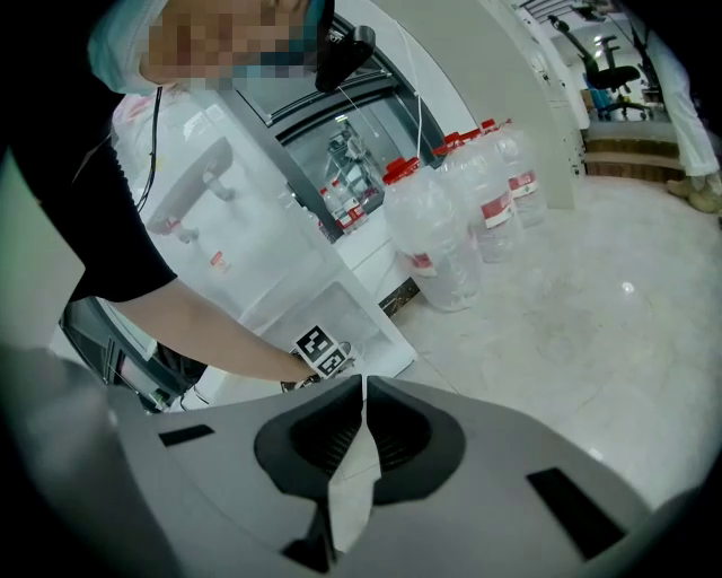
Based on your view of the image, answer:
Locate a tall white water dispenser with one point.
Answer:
(261, 288)

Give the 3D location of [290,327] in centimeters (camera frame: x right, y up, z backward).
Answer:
(-17.5, -9.5, -38.2)

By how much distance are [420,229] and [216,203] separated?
1.682 ft

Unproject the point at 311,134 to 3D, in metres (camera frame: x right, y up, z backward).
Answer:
(-0.341, 1.006, -0.869)

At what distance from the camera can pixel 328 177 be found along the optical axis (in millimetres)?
1036

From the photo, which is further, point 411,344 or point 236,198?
point 411,344

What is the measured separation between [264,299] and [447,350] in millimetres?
536

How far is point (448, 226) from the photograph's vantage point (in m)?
0.452

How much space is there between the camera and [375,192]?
1.198m

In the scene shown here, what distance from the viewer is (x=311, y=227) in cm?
31.4

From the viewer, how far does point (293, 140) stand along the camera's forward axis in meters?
0.825

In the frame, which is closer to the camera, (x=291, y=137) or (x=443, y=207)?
(x=443, y=207)

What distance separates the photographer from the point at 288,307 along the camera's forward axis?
0.359 m

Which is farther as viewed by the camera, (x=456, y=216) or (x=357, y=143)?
(x=357, y=143)

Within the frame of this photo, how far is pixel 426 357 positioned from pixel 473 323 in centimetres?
19.4

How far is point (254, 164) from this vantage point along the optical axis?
0.812 ft

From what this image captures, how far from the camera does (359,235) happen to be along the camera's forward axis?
0.737 m

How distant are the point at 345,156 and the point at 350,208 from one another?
639 millimetres
